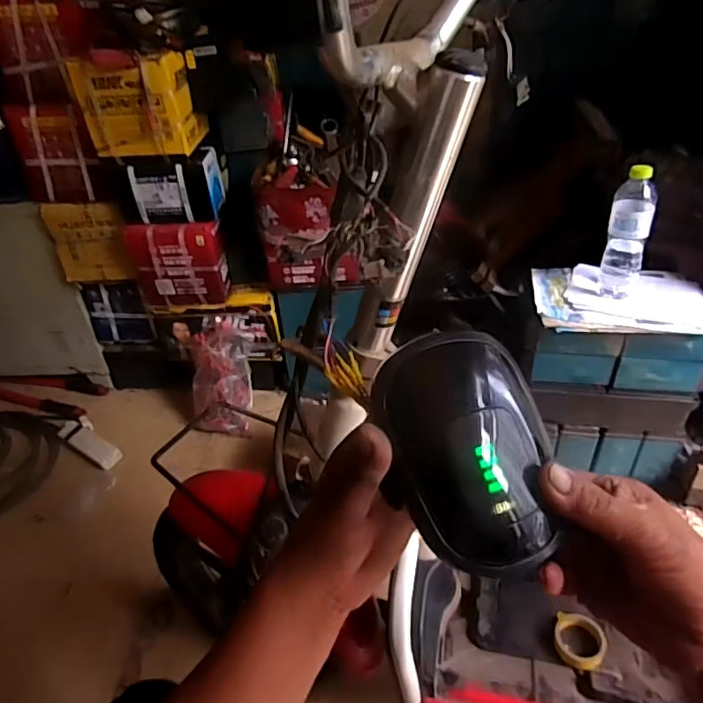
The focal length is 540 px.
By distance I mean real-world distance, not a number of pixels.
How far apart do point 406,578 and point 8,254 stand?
1343mm

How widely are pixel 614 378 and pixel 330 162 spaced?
765 millimetres

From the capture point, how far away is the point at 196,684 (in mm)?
341

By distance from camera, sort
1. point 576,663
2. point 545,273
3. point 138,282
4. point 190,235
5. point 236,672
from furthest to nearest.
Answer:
1. point 138,282
2. point 190,235
3. point 545,273
4. point 576,663
5. point 236,672

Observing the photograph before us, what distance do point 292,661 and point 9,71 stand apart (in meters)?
1.337

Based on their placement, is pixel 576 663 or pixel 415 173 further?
pixel 576 663

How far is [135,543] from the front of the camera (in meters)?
1.148

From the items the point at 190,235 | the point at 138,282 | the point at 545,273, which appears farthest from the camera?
the point at 138,282

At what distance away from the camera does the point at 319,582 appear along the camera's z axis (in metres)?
0.341

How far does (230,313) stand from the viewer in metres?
1.353

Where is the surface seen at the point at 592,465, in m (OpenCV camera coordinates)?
(0.499, 0.237, 1.124)

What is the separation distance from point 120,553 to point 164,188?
2.548ft

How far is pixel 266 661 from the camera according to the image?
33.5 centimetres

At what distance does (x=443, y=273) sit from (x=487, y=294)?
129 mm

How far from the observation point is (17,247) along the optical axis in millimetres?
1396

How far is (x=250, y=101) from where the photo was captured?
124.4cm

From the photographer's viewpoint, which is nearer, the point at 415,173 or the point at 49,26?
the point at 415,173

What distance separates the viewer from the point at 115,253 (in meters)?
1.305

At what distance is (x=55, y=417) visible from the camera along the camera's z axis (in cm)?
144.6

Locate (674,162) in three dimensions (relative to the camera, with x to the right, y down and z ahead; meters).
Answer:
(0.706, -0.412, 1.185)

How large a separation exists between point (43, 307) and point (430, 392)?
1.460 meters

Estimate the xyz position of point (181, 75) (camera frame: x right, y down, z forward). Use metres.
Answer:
(-0.341, -0.554, 1.087)

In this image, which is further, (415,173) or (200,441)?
(200,441)
